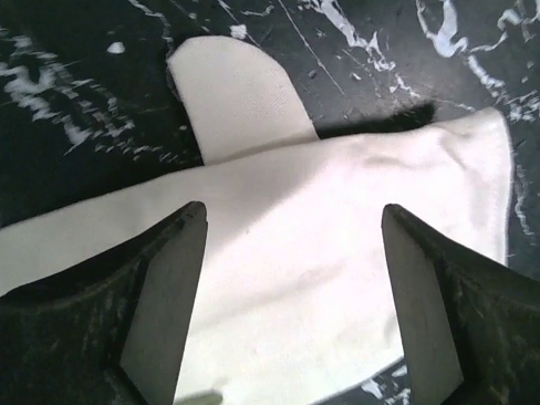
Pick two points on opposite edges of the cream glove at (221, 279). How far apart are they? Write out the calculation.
Actual size ~ 15.0 cm
Edges: (190, 395), (279, 66)
Apparent size = sqrt((279 - 190)**2 + (395 - 66)**2) = 341 px
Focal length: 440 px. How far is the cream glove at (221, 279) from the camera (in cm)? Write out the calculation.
Distance = focal length * actual size / apparent size = 440 * 15.0 / 341 = 19.4 cm
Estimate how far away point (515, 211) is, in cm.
24.1
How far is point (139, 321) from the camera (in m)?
0.09
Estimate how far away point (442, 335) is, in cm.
8.9
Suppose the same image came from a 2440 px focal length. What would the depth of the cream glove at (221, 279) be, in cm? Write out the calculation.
Distance = focal length * actual size / apparent size = 2440 * 15.0 / 341 = 107.3 cm
